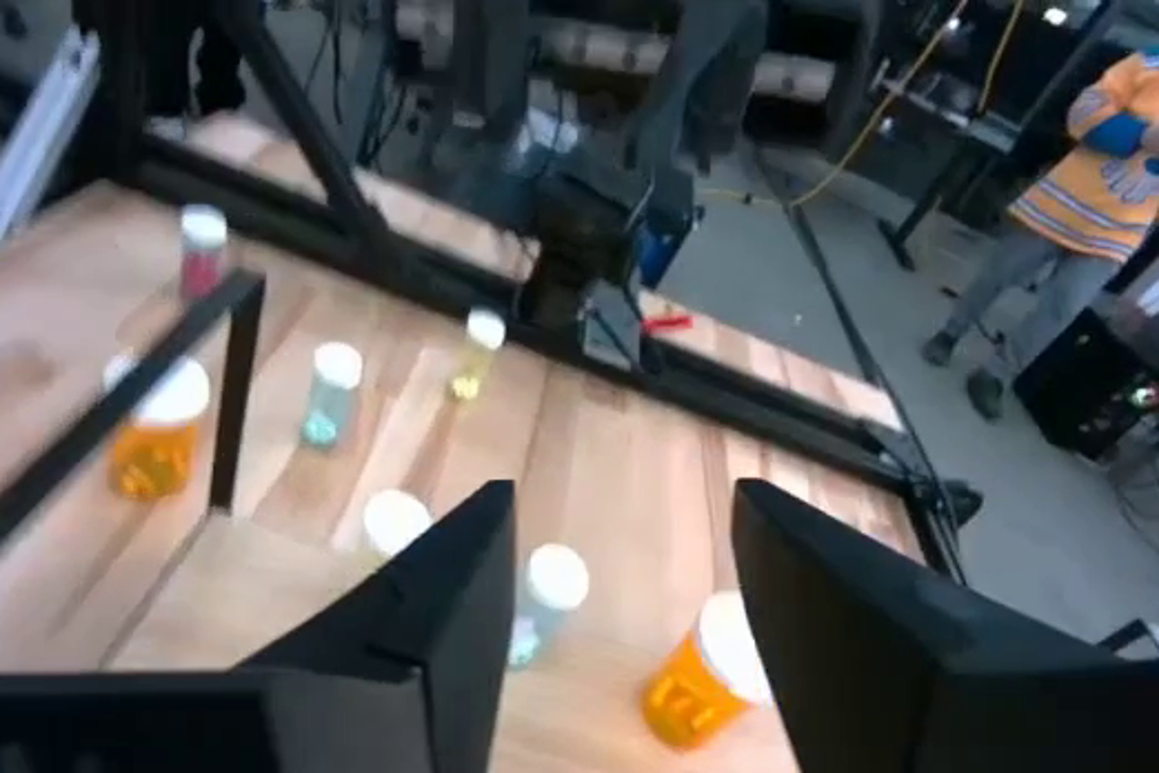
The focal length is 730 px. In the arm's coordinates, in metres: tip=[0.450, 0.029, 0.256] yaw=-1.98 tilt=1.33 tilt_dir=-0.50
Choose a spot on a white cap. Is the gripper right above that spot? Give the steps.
White cap: pixel (722, 629)
Where the gripper would land: below the image
Offset right in the image ~ 0.115 m
Offset up in the image ~ 0.113 m
Image right, in the arm's axes = (cos(yaw), sin(yaw)) = (cos(-1.98), sin(-1.98)) = (-0.398, -0.917)
Image up, in the arm's axes = (-sin(yaw), cos(yaw)) = (0.917, -0.398)
Move = offset right * image right + offset up * image up = 0.115 * (-0.398, -0.917) + 0.113 * (0.917, -0.398) = (0.058, -0.150) m
New position = tip + move = (0.450, 0.029) + (0.058, -0.150) = (0.508, -0.121) m
Length of the move = sqrt(0.058**2 + (-0.150)**2) = 0.161 m
Lined up (within 0.02 m)? 0.161 >= 0.02, so no
